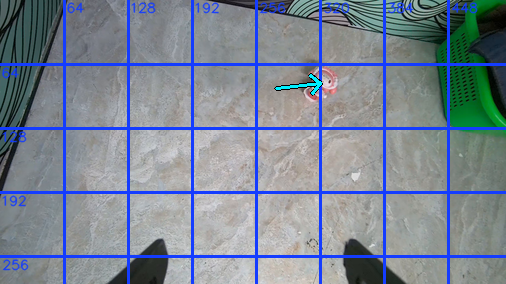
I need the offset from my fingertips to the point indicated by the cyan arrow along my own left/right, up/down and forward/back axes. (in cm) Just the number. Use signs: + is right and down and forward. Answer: [12.5, -0.5, 30.0]
